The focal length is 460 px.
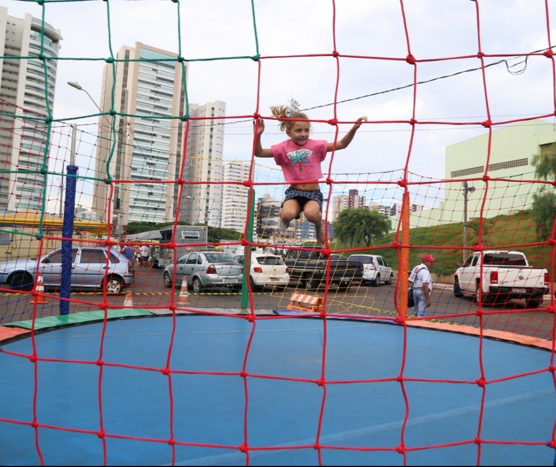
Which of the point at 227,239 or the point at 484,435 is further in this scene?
the point at 227,239

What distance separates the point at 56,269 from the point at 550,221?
9601mm

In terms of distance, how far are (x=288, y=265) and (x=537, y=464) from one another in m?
8.49

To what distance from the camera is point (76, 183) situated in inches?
175

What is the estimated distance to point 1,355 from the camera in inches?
117

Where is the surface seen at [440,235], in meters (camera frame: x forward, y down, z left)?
(13.88, 0.05, -4.89)

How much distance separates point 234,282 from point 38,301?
9.51 feet

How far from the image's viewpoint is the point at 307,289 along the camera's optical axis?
1008 centimetres

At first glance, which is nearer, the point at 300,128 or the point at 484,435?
the point at 484,435

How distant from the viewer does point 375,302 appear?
31.9ft

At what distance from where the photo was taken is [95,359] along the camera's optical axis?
115 inches

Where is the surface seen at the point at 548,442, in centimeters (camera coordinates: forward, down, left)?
(174, 79, -102)

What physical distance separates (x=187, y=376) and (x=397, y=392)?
45.0 inches

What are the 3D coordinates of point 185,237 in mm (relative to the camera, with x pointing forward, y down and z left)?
(10164, 84, 2052)

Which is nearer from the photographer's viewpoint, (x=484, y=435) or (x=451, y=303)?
(x=484, y=435)

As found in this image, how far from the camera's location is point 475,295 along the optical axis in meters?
7.95

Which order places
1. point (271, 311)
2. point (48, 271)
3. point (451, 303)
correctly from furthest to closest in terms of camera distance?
point (451, 303) → point (48, 271) → point (271, 311)

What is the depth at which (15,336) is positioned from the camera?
11.2 ft

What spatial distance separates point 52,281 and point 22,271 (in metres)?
0.55

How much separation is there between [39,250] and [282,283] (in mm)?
7825

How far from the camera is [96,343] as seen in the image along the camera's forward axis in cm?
338

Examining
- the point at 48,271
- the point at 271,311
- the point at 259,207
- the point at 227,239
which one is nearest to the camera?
the point at 271,311

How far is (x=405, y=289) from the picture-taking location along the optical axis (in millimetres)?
5562
